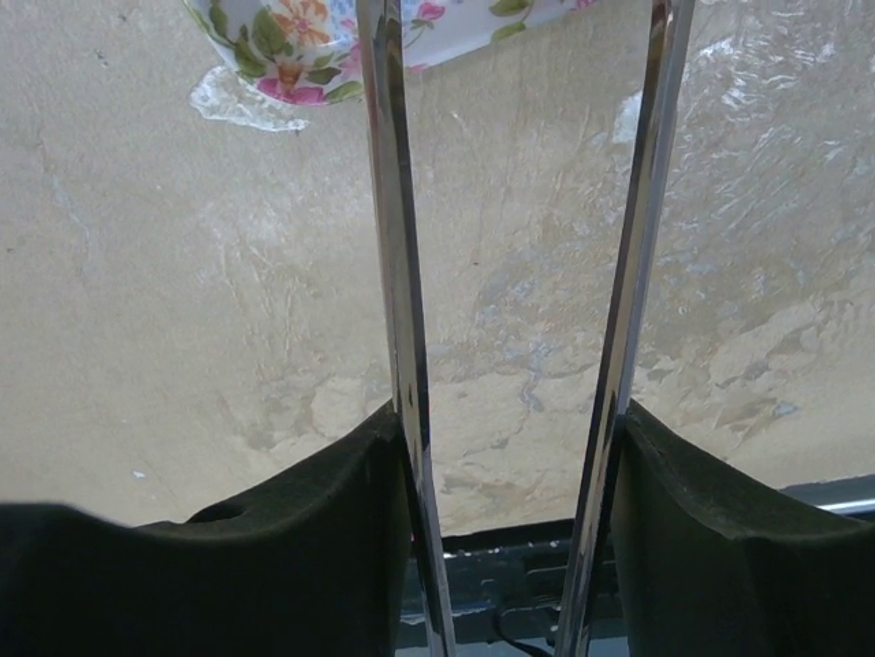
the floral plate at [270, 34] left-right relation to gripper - Left.
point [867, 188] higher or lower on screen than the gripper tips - Higher.
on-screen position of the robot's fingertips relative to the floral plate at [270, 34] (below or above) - Below.
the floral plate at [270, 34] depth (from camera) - 15.5 cm.
